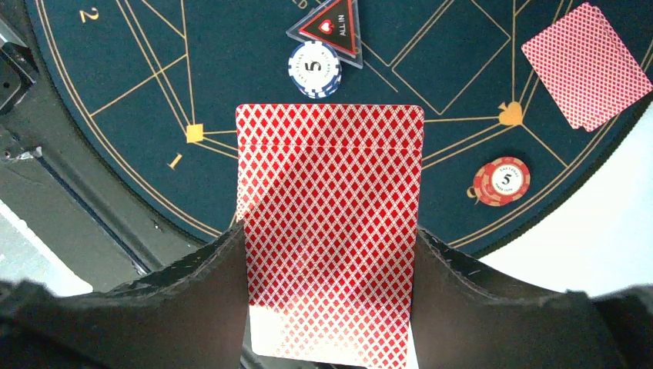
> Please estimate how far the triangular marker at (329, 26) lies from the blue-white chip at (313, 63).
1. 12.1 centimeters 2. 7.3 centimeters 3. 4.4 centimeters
3
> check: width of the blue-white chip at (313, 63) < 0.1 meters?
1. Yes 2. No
1
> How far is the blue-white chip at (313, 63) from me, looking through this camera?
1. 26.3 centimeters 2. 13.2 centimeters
1
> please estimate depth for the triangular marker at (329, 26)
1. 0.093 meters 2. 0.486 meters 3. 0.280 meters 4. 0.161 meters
3
